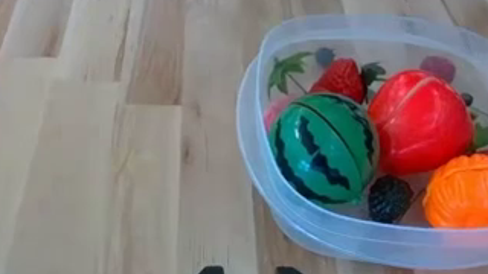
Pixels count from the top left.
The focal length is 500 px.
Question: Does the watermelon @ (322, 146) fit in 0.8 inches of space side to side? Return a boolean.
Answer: false

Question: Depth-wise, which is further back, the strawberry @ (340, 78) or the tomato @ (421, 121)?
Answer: the strawberry

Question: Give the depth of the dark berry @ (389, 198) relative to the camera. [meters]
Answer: 0.266 meters

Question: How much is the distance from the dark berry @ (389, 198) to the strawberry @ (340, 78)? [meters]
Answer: 0.080 meters

